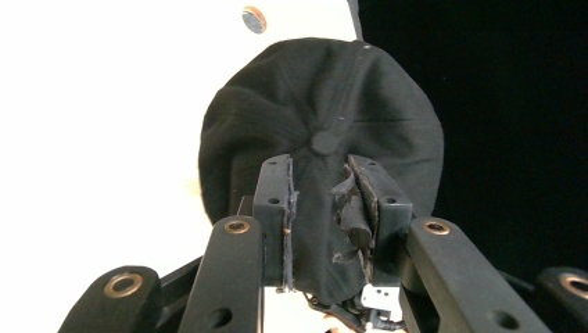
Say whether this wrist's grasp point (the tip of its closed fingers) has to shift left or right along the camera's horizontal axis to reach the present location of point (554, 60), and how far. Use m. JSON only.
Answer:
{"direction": "right", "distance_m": 0.733}

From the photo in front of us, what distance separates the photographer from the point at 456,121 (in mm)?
1099

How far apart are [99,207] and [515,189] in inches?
46.22

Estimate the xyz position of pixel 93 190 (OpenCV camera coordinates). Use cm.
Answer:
(-22.0, 2.6, 32.7)

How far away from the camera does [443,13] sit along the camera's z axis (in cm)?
104.8

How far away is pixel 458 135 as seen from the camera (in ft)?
3.635

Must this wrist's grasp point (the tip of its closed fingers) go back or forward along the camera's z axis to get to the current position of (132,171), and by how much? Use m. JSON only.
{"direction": "forward", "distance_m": 0.239}

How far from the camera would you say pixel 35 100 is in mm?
309

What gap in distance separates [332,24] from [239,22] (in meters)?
0.219

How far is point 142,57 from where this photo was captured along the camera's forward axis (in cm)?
37.7

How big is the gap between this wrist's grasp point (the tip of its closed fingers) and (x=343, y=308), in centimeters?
25.3

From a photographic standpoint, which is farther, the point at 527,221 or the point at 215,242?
the point at 527,221

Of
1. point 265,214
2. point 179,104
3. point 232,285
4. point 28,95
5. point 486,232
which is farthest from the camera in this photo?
point 486,232

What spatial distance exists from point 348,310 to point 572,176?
96.5cm

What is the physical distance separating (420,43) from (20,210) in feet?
4.055

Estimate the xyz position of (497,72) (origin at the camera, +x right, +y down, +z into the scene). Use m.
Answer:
(0.658, -0.304, 0.968)

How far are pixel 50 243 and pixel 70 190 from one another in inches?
2.15

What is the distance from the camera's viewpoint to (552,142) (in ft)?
2.958

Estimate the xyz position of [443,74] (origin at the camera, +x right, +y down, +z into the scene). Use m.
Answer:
(0.546, -0.340, 1.099)

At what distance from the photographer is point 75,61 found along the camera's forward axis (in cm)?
33.4

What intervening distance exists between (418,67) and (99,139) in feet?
3.746

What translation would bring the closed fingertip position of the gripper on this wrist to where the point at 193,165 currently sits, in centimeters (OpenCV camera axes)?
(-14.2, -0.9, 28.2)

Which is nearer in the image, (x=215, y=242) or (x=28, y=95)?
(x=215, y=242)

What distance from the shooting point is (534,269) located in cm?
101.9

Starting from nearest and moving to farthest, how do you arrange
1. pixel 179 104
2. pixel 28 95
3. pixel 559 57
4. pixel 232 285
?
pixel 232 285 → pixel 28 95 → pixel 179 104 → pixel 559 57

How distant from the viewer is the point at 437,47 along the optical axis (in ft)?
3.578

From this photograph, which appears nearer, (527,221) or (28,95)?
(28,95)
